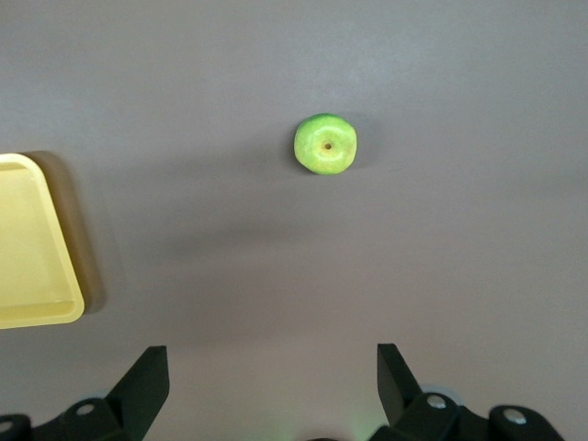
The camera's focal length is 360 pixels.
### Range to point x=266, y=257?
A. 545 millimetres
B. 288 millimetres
A

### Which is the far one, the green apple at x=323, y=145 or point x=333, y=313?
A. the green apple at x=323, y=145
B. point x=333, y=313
B

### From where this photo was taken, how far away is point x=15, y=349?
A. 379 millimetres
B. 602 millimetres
B

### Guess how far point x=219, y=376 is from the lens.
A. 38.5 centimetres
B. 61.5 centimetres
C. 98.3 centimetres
B

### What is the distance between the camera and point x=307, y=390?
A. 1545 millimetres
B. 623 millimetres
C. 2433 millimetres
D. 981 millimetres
B

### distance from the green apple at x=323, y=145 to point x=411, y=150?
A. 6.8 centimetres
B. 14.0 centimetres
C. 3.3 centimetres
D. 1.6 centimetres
B

